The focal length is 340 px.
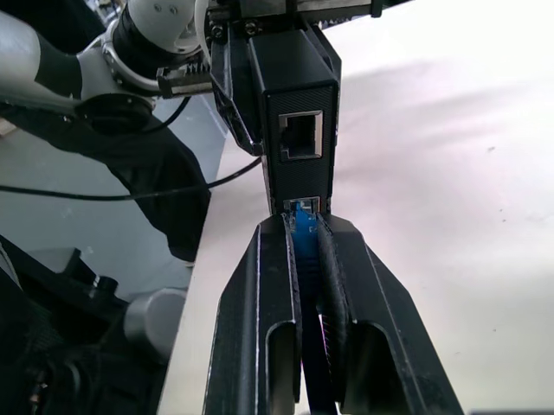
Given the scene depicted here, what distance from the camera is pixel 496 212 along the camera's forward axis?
0.21 meters

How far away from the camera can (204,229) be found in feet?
1.02

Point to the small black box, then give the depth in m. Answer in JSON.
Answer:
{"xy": [294, 121], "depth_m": 0.091}

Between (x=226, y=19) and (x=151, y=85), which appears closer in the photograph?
(x=226, y=19)

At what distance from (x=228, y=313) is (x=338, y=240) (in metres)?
0.03

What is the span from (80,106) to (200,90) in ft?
0.60

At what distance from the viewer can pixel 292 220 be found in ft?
0.30

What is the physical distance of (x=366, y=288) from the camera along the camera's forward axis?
2.51 inches

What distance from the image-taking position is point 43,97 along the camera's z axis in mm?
265

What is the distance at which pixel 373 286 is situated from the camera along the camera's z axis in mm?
64

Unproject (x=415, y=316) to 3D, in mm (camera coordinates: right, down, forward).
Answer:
(26, 20, 62)

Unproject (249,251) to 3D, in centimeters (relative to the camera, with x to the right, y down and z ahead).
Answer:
(-0.5, 1.0, 7.6)

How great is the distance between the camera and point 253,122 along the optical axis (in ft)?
0.33

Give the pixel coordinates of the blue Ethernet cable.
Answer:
(303, 226)

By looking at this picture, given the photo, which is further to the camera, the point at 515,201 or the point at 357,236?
the point at 515,201

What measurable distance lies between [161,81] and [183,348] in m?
0.18

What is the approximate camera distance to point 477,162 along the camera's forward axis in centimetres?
24.0

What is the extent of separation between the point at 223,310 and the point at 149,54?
251 mm

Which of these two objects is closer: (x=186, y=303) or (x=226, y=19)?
(x=226, y=19)
